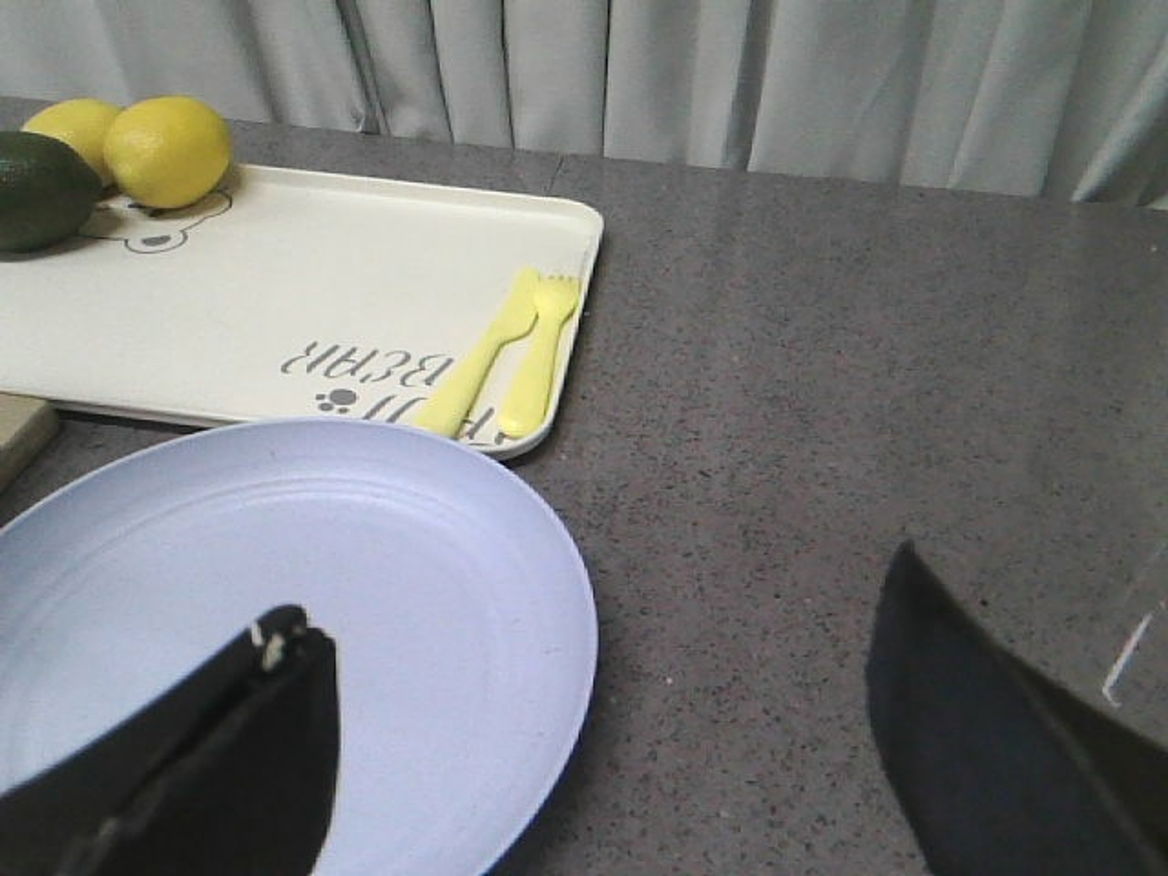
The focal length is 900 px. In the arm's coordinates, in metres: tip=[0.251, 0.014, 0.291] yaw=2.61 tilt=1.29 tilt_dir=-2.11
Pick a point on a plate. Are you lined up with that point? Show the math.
Plate: at (444, 575)
Where the gripper would land if lowered vertically: below the image
Offset right in the image ~ -0.056 m
Offset up in the image ~ 0.171 m
Image right, in the arm's axes = (cos(yaw), sin(yaw)) = (cos(2.61), sin(2.61)) = (-0.862, 0.507)
Image up, in the arm's axes = (-sin(yaw), cos(yaw)) = (-0.507, -0.862)
Move = offset right * image right + offset up * image up = -0.056 * (-0.862, 0.507) + 0.171 * (-0.507, -0.862) = (-0.038, -0.176) m
Goal = tip + move = (0.251, 0.014) + (-0.038, -0.176) = (0.213, -0.162) m
Distance to move = sqrt((-0.038)**2 + (-0.176)**2) = 0.180 m
Lined up (within 0.02 m)? 0.180 >= 0.02, so no
